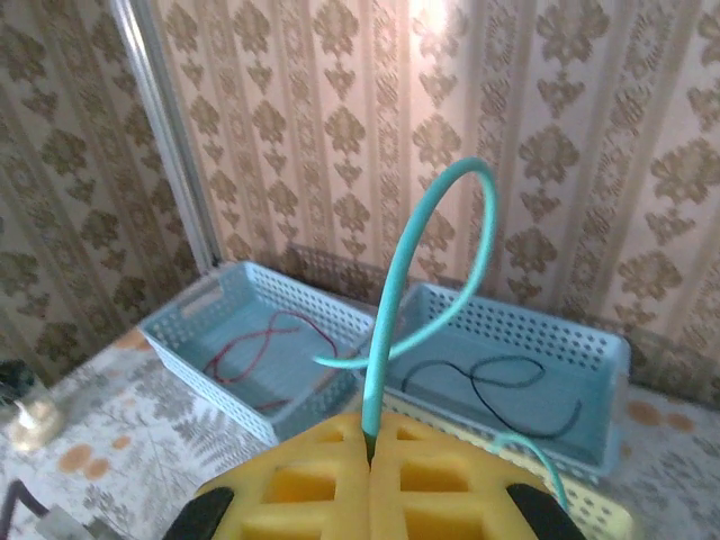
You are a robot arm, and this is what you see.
How far does the camera sit from the point at [385, 340]? Measure in cm.
8.4 cm.
the depth at the point at [683, 224]? Measure in cm.
48.6 cm.
Going by depth from the camera, is the point at [503, 98] the nearer one relative to the point at [38, 70]?
Yes.
How far away does the point at [438, 97] sit from the point where this was shot? Measure in cm.
54.6 cm.
Measure the point at [438, 97] to the point at [683, 224], straight line. Measure in cm.
31.7 cm.
Need depth of the point at [48, 42] from the camera. Measure in cm.
60.9 cm.
how far is it the point at [385, 340] to the point at [503, 98]
Measure in cm.
50.0 cm.
i need the depth for the point at [449, 330]
Measure in cm.
68.7 cm.
